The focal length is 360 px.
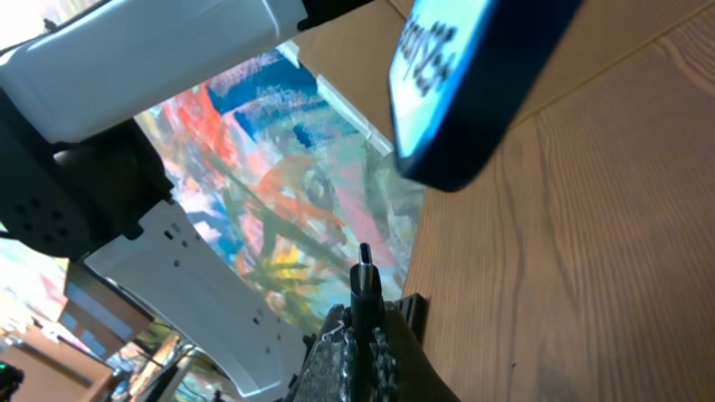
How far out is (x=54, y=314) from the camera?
2248mm

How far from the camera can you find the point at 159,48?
0.185 metres

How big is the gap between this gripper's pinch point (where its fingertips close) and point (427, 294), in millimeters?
478

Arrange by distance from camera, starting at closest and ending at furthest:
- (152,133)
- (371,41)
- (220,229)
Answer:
(371,41) < (152,133) < (220,229)

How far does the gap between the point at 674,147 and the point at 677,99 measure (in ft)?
0.288

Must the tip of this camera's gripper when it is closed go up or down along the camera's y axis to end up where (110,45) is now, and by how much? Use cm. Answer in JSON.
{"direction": "up", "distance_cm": 11.4}

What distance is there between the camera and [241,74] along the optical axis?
33.24 inches

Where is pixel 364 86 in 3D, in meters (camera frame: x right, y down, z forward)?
(0.022, -0.235, 0.755)

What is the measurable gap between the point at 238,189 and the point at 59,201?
2.898 ft

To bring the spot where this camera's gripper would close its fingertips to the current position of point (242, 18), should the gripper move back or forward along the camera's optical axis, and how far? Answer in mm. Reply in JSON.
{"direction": "forward", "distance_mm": 80}

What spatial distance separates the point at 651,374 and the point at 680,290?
0.075 meters

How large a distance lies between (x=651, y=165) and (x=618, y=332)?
20.3 cm

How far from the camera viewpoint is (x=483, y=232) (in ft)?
1.795

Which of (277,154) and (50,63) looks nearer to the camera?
(50,63)

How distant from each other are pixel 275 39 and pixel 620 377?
34.9cm

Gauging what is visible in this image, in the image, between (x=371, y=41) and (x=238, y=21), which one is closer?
(x=238, y=21)

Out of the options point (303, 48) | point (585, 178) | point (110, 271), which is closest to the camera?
point (110, 271)

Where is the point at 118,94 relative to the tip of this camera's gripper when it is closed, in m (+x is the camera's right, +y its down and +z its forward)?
(-0.130, -0.093, 0.105)

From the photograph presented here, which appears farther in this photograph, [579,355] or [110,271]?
[579,355]

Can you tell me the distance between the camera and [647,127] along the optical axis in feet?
1.436

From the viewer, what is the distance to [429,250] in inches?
24.65

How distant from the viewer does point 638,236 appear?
0.352 meters

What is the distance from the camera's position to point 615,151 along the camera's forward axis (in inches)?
17.79

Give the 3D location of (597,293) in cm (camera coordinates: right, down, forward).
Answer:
(23.3, 9.0, 34.4)

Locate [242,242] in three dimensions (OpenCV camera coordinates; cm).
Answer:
(-38.1, 15.0, 124.3)

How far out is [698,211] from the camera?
0.325 meters

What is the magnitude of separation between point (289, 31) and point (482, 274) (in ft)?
1.358
